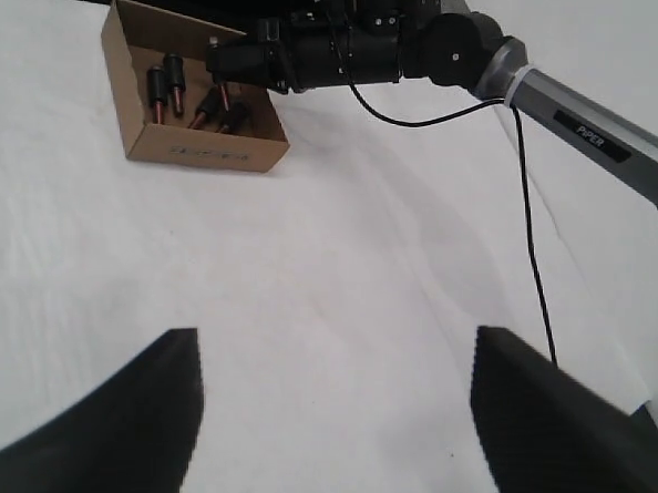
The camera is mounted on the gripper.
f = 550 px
What depth does the camera see point (543, 214) at?
Answer:
846 millimeters.
How far from the camera would you say point (537, 194) is?
Answer:
862 millimeters.
I need to know: is point (70, 335) over 700 millimeters from the camera? Write 1 for yes and 0 for no.
Answer:
0
